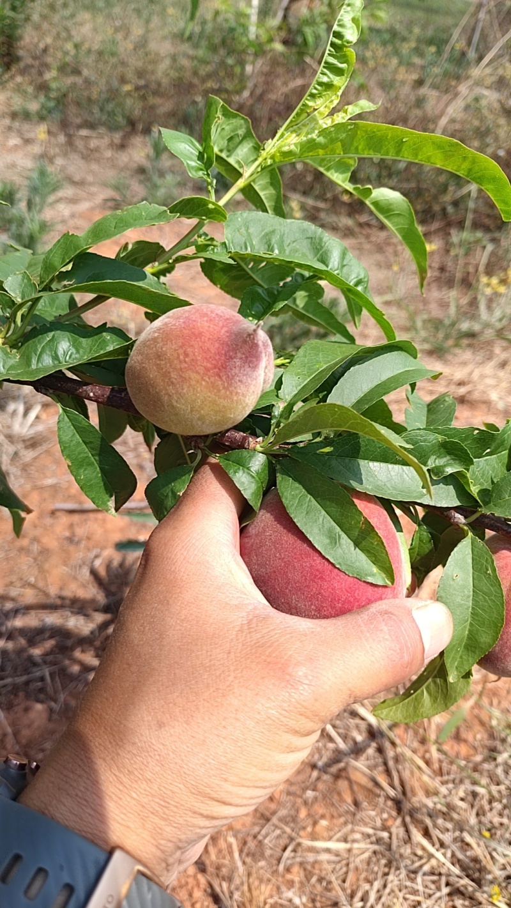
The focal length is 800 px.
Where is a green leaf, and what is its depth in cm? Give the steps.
Location: (379, 472)
Opposite edges: (293, 446), (474, 503)
Size in pixels = √((474 - 293)² + (503 - 446)²) = 190 px
True size ≈ 6.5 cm
Depth = focal length · true size / size in pixels = 800 · 6.5 / 190 = 27.4 cm
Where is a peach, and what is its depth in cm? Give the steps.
Location: (312, 569)
Opposite edges: (241, 550), (405, 579)
Size in pixels = √((405 - 241)² + (579 - 550)²) = 167 px
True size ≈ 5.9 cm
Depth = focal length · true size / size in pixels = 800 · 5.9 / 167 = 28.3 cm
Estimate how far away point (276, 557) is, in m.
0.286
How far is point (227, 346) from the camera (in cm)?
26.0
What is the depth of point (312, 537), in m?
0.272
